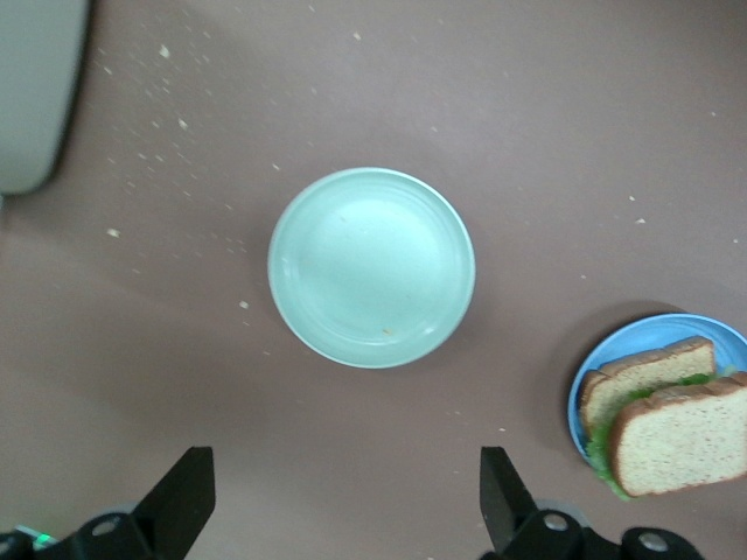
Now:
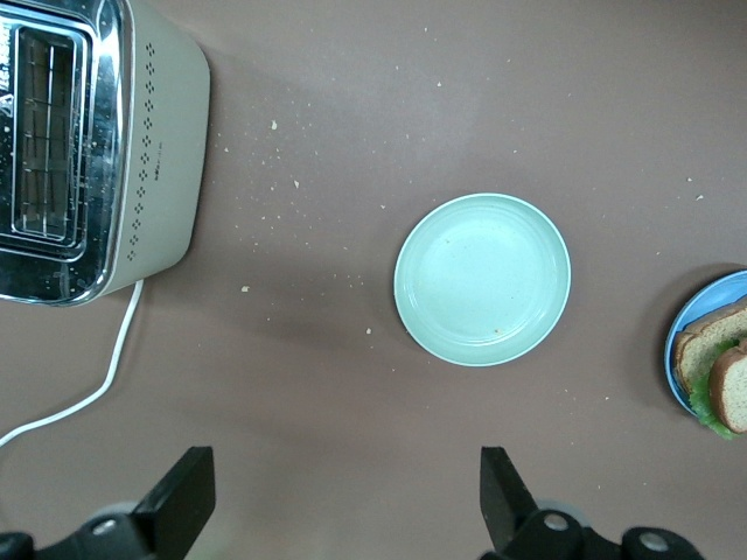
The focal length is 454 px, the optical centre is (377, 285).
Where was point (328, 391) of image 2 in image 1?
[193, 363]
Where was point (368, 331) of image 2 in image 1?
[243, 305]
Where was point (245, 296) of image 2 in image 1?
[113, 242]
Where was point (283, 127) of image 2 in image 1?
[174, 56]
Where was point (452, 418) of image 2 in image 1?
[326, 419]
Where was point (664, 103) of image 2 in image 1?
[615, 103]
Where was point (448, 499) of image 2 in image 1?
[311, 507]
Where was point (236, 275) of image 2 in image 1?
[105, 216]
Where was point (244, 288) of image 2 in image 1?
[112, 232]
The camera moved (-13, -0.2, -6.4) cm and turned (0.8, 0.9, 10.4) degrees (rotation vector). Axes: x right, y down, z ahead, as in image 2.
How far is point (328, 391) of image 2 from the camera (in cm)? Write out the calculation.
Same point in image 1: (193, 363)
Lens distortion: small
Corrected for the turn = (193, 363) rotated by (-0.8, -0.9, -10.4) degrees = (202, 403)
Disparity in x = 202 - 328 = -126 px
Pixels from centre = 202 - 377 = -175 px
Depth = (focal length · move right - pixels from centre · move ahead) / disparity = (454 · (-13) - (-175) · (-6.4)) / (-126) = (-5902 - 1120) / (-126) = -7022 / (-126) = 55.7 cm
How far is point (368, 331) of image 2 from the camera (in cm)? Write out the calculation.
Same point in image 1: (243, 305)
Lens distortion: small
Corrected for the turn = (243, 305) rotated by (-0.8, -0.9, -10.4) degrees = (242, 336)
Disparity in x = 242 - 368 = -126 px
Pixels from centre = 242 - 377 = -135 px
Depth = (focal length · move right - pixels from centre · move ahead) / disparity = (454 · (-13) - (-135) · (-6.4)) / (-126) = (-5902 - 864) / (-126) = -6766 / (-126) = 53.7 cm
